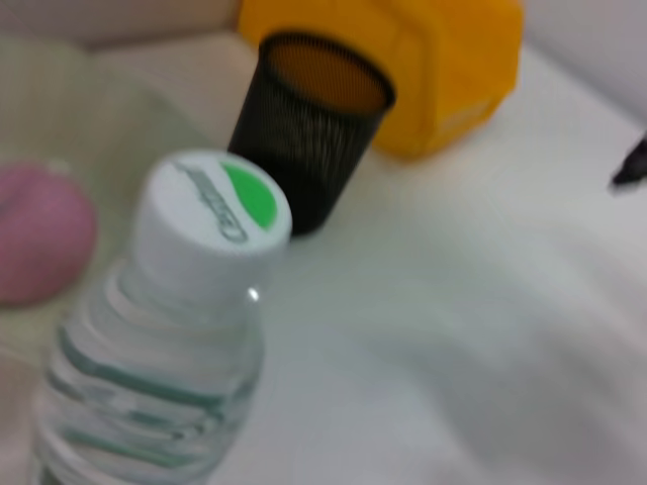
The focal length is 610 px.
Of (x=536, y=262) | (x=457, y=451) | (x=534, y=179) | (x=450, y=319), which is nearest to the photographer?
(x=457, y=451)

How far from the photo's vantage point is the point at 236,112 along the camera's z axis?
0.443 meters

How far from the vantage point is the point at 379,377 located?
0.333 m

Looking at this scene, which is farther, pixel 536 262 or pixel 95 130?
pixel 536 262

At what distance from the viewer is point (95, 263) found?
1.034 ft

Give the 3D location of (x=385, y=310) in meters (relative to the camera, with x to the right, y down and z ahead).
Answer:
(0.041, 0.039, 0.367)

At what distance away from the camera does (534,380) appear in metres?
0.376

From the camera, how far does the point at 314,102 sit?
0.323m

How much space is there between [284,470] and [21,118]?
9.47 inches

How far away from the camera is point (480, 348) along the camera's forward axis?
377 millimetres

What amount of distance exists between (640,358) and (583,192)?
0.576 ft

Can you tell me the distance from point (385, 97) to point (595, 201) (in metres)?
0.282

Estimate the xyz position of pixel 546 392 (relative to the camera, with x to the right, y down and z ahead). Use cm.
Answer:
(13.8, 8.9, 37.3)

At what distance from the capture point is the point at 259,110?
33.7 cm

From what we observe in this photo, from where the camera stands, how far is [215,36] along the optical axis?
49.6cm

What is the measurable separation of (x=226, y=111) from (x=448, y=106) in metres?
0.168

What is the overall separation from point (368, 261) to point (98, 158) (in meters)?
0.173

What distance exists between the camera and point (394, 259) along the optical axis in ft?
1.317

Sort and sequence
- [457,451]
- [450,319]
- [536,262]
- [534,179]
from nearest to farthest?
[457,451] < [450,319] < [536,262] < [534,179]

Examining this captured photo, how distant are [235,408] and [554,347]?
0.748ft

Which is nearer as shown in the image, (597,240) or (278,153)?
(278,153)

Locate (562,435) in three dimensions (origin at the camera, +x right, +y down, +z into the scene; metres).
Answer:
(0.140, 0.109, 0.355)

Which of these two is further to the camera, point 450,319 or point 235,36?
point 235,36
